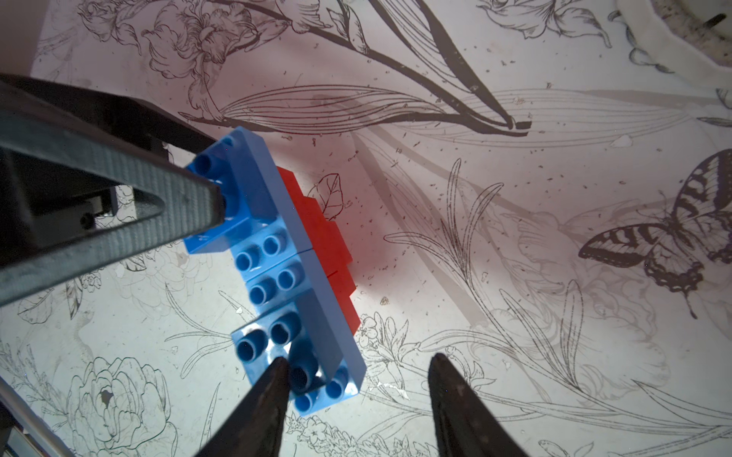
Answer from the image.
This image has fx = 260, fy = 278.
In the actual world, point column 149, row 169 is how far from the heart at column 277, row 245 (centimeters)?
Approximately 5.0 cm.
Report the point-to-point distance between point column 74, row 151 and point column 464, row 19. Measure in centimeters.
Approximately 21.2 cm.
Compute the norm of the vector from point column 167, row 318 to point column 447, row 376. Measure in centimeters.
Approximately 25.0 cm.
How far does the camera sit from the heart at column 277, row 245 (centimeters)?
Approximately 11.2 cm.
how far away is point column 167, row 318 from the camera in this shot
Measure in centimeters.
Approximately 22.8 cm.
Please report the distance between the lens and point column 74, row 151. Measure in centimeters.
Approximately 7.0 cm.
